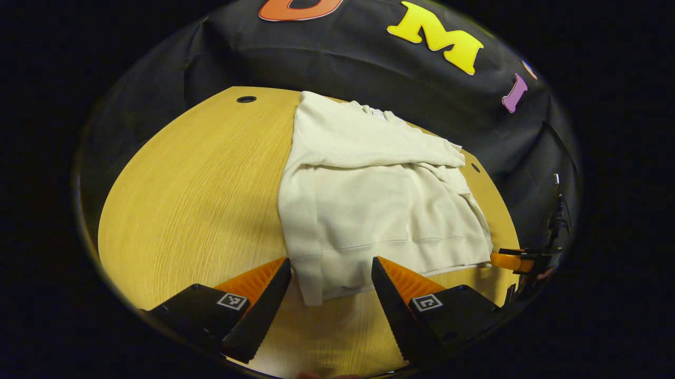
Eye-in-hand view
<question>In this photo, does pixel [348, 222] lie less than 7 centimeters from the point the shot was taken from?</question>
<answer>No</answer>
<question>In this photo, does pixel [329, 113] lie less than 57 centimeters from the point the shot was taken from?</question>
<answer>Yes</answer>
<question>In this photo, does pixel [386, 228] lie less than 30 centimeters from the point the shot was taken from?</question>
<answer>Yes</answer>
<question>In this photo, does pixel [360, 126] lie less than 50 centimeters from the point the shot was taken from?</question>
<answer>Yes</answer>
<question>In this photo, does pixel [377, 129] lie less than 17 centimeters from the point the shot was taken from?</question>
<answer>No</answer>
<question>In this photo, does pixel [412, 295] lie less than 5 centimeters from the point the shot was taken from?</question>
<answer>No</answer>
